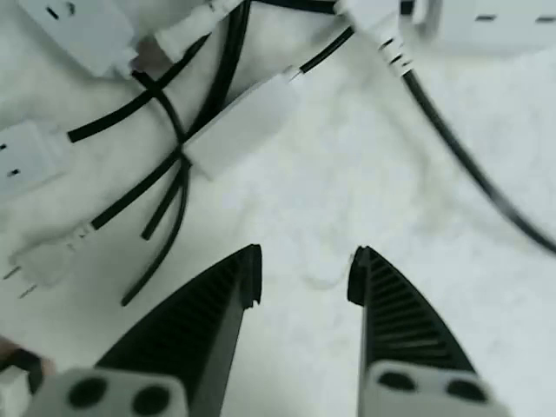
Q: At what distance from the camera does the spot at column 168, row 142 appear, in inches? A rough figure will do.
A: 7 inches
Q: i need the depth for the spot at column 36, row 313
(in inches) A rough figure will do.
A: 8 inches
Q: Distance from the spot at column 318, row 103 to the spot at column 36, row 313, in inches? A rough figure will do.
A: 7 inches
